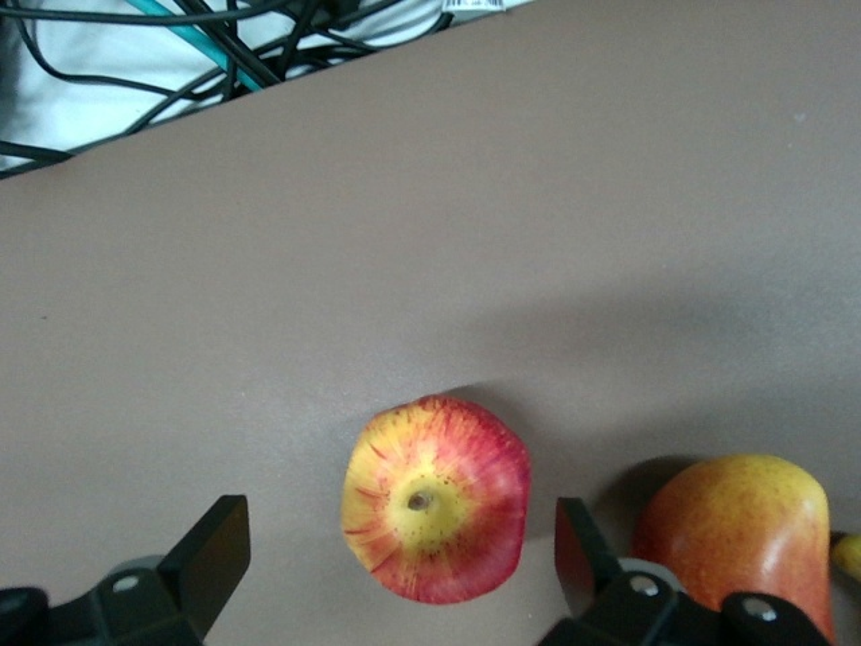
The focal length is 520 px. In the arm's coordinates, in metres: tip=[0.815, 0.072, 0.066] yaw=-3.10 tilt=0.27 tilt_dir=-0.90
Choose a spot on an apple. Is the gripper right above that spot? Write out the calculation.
Apple: at (433, 501)
Where the gripper would land: (406, 521)
Offset right in the image ≈ 0.008 m
Offset up in the image ≈ 0.006 m
Image right, in the arm's axes = (cos(yaw), sin(yaw)) = (cos(-3.10), sin(-3.10)) = (-0.999, -0.042)
Image up, in the arm's axes = (-sin(yaw), cos(yaw)) = (0.042, -0.999)
Move = offset right * image right + offset up * image up = 0.008 * (-0.999, -0.042) + 0.006 * (0.042, -0.999) = (-0.008, -0.006) m
New position = tip + move = (0.815, 0.072) + (-0.008, -0.006) = (0.807, 0.066) m
Length of the move = sqrt((-0.008)^2 + (-0.006)^2) = 0.010 m
Lined up (within 0.02 m)? 0.010 < 0.02, so yes
